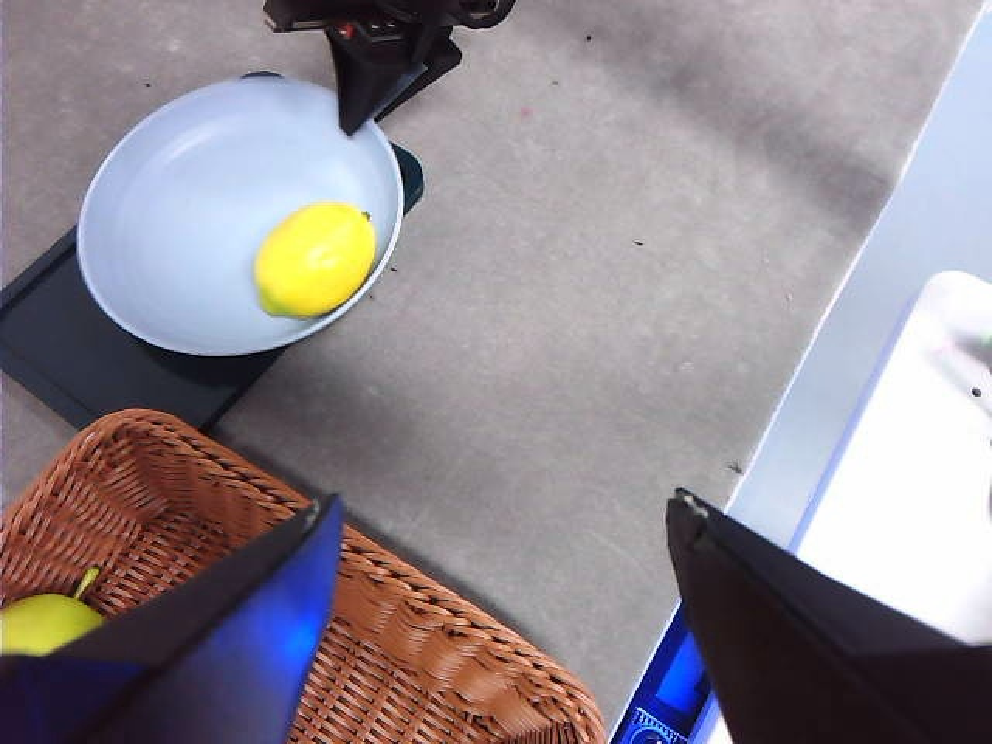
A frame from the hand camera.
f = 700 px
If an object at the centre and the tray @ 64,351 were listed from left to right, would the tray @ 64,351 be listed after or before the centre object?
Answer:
before
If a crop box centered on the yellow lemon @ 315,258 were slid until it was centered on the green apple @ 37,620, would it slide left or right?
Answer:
left
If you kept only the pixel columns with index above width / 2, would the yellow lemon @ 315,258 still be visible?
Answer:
no
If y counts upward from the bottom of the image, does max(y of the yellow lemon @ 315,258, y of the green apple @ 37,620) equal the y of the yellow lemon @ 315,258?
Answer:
yes
